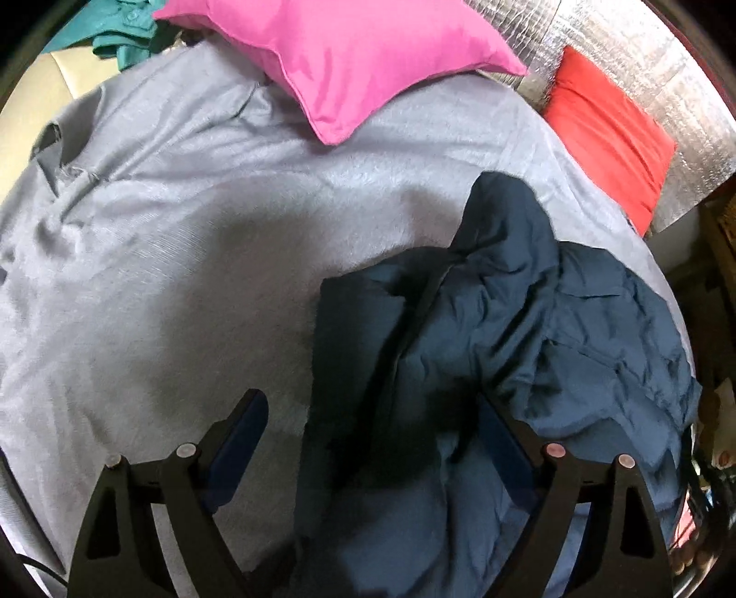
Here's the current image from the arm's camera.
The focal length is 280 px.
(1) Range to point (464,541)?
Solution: 7.9 centimeters
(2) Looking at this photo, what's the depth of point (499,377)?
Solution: 11.3 centimeters
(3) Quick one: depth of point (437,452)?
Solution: 9.5 centimeters
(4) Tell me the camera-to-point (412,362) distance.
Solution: 10.9 centimeters
